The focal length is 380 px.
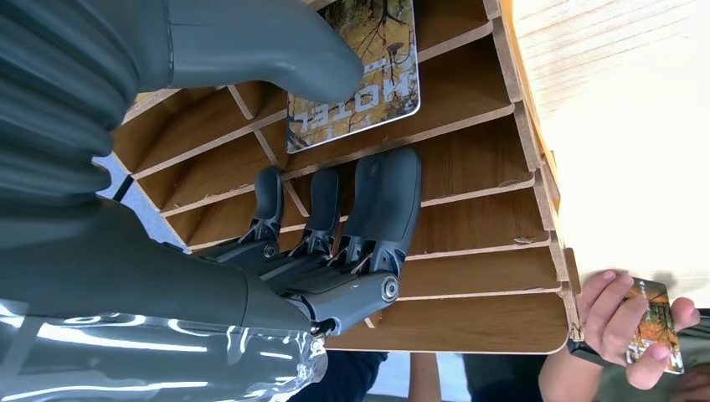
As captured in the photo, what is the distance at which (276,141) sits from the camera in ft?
0.55

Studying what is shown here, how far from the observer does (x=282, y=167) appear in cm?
16.9

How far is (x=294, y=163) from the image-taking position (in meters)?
0.17
